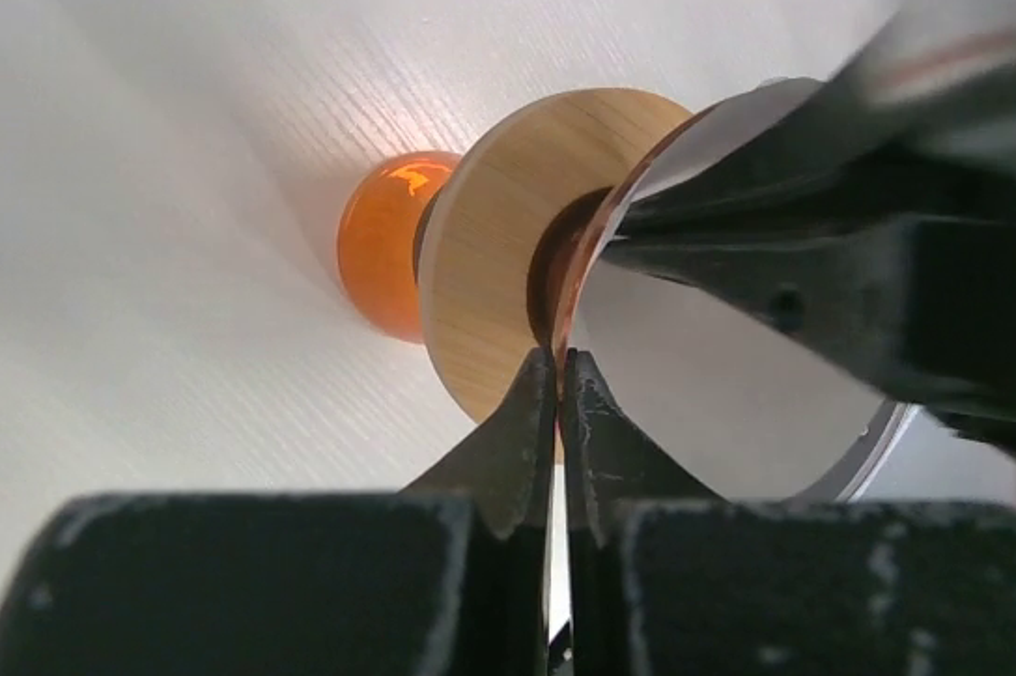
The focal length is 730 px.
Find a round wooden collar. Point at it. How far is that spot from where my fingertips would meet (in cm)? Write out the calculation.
Where the fingertips would meet: at (561, 365), depth ≈ 14.9 cm
Round wooden collar: at (566, 150), depth ≈ 22.0 cm
Forward = object depth - fingertip depth = 22.0 - 14.9 = 7.1 cm
Right of the fingertips ≈ 0.1 cm
Down from the fingertips ≈ -5.6 cm
Straight-line distance = √(forward² + right² + down²) = √(7.1² + 0.1² + (-5.6)²) = 9.0 cm
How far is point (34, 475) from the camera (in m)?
0.270
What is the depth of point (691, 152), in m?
0.172
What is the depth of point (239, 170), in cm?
30.0
